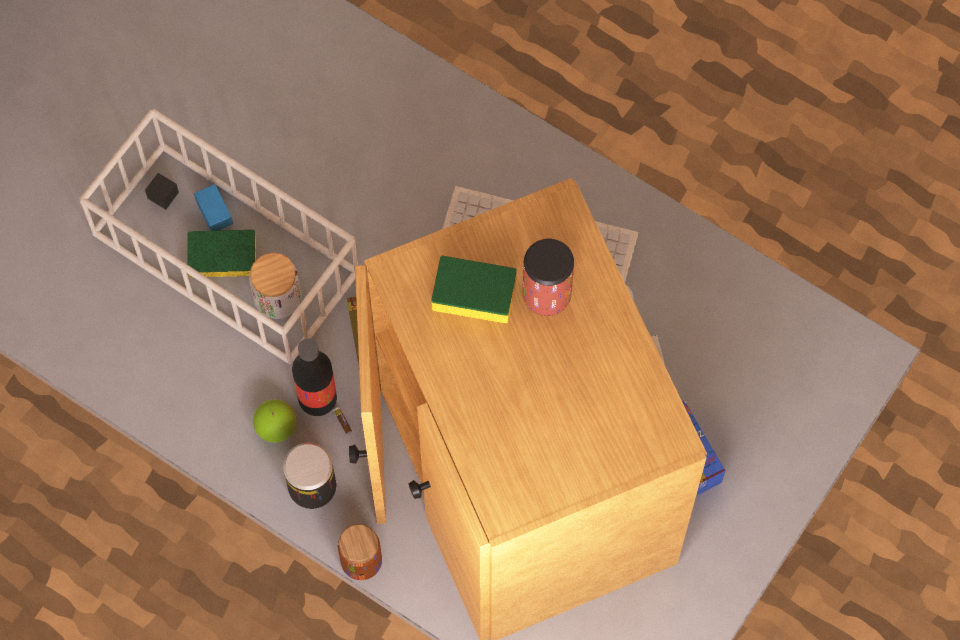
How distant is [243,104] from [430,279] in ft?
2.66

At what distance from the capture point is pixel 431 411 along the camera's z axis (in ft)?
11.24

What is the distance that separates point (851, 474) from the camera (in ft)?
15.79

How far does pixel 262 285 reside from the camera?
3.95m

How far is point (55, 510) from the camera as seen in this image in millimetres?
4793

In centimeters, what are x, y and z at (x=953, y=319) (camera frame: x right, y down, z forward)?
(90.2, -0.1, 492.0)

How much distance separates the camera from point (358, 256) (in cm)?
408.3

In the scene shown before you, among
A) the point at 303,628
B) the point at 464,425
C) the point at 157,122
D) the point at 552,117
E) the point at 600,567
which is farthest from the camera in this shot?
the point at 552,117

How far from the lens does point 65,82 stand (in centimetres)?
418.9

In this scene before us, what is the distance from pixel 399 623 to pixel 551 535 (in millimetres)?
1338

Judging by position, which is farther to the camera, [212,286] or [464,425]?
[212,286]

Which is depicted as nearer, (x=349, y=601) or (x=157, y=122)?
(x=157, y=122)

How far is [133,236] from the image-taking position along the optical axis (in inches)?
155.23

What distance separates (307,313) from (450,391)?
2.193 feet

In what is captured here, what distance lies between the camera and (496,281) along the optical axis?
3.45 metres

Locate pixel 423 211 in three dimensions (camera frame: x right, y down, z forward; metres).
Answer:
(-0.090, -0.173, 4.110)

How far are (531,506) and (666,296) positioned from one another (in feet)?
2.53
